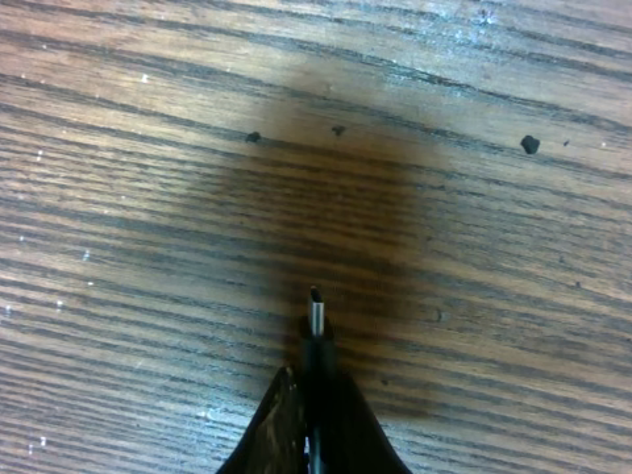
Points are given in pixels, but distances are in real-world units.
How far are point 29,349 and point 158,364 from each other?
32 mm

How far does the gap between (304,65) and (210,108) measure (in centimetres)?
2.2

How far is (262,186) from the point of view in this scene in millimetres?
91

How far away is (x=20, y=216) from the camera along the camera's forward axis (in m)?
0.098

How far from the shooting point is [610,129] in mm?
83

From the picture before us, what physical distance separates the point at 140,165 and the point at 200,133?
1.5cm

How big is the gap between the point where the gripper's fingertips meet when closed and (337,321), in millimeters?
16

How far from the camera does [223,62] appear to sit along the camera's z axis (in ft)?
0.285

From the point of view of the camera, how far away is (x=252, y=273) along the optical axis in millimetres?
95

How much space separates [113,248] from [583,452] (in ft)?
0.385

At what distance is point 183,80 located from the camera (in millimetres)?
88

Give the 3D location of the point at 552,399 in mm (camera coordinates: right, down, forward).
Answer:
(53, 37, 95)

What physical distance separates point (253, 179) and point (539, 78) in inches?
2.39

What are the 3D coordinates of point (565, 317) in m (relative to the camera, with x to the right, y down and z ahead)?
(0.054, 0.018, 0.091)

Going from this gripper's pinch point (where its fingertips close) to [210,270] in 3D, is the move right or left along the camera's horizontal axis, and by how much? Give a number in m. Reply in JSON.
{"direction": "left", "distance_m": 0.026}

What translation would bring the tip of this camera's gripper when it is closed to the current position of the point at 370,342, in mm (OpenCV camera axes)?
(10, -11, 1)

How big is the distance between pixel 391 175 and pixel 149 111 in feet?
0.172

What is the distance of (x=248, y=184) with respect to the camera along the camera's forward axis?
91 mm

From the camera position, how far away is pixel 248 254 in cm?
9.4

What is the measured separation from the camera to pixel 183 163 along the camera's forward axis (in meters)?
0.092

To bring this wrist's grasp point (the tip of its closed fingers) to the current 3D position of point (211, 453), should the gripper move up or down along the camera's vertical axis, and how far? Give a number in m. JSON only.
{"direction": "down", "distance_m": 0.019}

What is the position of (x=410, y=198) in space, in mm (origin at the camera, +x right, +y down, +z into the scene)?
(20, -8, 89)
